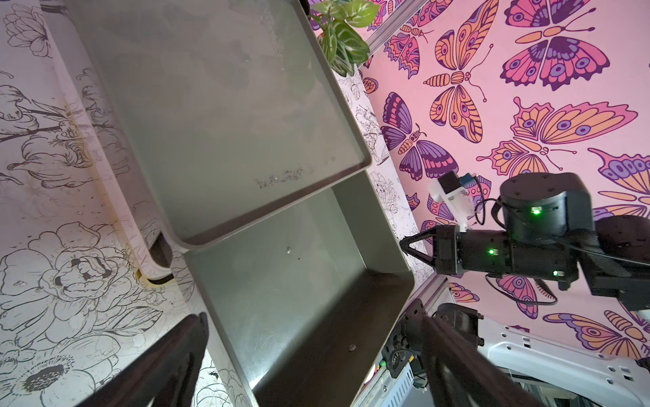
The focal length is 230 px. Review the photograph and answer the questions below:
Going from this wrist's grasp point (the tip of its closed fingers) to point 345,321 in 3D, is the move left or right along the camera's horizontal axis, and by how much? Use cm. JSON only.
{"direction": "right", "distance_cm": 3.1}

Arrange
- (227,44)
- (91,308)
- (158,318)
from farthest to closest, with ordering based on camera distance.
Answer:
(158,318) > (91,308) > (227,44)

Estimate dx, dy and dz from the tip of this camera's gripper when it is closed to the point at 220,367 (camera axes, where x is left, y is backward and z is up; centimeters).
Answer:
(5.9, -4.7, -4.8)

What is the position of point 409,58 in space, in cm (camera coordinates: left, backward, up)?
(-29.2, -69.8, 40.5)

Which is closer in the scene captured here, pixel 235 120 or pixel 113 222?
pixel 235 120

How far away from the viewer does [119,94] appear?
0.111 metres

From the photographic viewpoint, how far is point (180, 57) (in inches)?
5.47

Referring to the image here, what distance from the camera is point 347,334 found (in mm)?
221

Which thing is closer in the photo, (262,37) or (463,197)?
(262,37)

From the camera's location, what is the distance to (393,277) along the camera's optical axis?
0.870ft

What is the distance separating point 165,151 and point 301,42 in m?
0.183

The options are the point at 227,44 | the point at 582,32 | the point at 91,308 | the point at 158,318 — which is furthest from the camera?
the point at 582,32

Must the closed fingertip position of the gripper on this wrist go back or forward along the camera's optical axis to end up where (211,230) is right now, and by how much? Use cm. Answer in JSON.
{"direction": "forward", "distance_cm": 2.5}

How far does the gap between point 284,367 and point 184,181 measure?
157mm

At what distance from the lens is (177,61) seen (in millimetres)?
137

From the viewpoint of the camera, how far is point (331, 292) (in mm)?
240

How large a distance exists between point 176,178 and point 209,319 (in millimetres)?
71

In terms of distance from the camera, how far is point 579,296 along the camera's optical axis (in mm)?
520

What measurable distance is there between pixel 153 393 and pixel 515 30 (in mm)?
806

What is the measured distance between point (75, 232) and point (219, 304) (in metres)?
0.199

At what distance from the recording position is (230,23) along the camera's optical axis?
175 millimetres

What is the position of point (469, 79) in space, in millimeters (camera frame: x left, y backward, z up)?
(-411, -602, 296)

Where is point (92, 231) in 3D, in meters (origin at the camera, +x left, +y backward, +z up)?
(0.241, -0.247, -0.033)

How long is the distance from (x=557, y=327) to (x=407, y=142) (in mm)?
582

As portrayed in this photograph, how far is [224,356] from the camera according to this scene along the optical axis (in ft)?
0.409

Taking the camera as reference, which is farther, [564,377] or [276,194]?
[564,377]

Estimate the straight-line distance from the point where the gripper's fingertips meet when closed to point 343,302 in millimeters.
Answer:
164
